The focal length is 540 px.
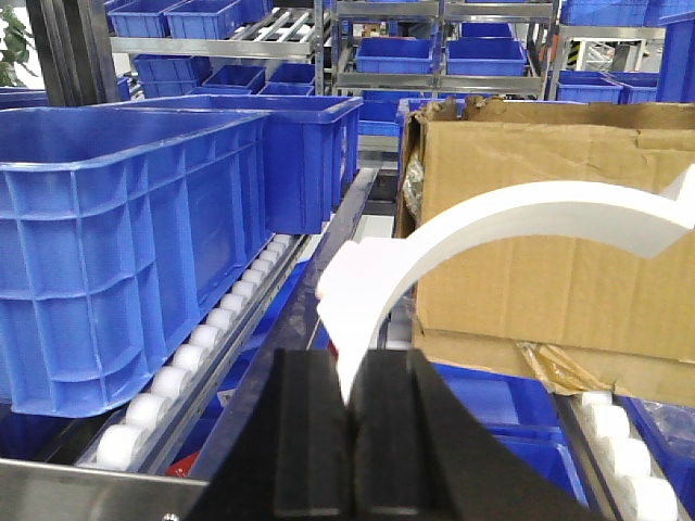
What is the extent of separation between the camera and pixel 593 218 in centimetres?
16.0

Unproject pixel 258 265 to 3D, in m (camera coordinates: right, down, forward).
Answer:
(-0.114, 0.033, 0.706)

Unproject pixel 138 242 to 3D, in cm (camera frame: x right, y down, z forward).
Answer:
(-15.9, 0.2, 41.5)

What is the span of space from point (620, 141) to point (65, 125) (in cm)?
66.7

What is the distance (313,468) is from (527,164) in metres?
0.38

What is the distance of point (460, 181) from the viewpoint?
428 mm

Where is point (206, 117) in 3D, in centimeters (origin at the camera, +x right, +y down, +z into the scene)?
(-18.3, -16.2, 71.2)

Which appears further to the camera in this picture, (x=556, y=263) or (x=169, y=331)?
(x=169, y=331)

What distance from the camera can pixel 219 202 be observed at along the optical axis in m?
0.59

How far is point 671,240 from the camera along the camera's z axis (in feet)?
0.54

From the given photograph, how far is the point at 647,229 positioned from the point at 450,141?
27.0cm

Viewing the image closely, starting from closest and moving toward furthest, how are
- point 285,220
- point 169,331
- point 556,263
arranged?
point 556,263, point 169,331, point 285,220

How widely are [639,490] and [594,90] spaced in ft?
9.81

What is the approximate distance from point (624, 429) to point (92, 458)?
0.39 m

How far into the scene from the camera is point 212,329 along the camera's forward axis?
543mm

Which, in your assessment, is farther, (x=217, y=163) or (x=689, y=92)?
(x=689, y=92)

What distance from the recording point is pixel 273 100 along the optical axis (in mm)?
1123

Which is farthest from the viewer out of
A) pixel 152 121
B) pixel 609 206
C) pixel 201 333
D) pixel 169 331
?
pixel 152 121

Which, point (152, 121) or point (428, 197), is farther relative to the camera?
point (152, 121)

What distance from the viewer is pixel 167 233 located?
46.9 centimetres

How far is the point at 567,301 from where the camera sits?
43.3 centimetres

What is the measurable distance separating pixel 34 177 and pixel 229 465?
0.32 metres

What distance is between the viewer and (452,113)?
62.1 cm
